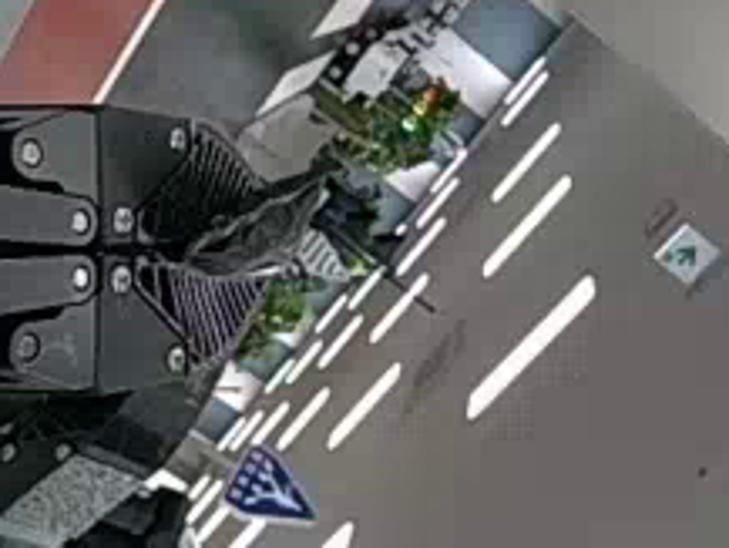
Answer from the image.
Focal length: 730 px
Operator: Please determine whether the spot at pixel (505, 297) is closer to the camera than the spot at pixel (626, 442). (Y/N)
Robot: N
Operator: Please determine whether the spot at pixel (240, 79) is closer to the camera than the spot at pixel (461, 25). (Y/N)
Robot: Y
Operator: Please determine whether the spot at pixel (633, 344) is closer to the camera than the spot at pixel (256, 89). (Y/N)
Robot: Y
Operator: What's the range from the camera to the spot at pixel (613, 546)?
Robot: About 8.6 feet
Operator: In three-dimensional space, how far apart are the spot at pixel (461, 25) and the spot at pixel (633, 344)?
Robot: About 16.4 feet
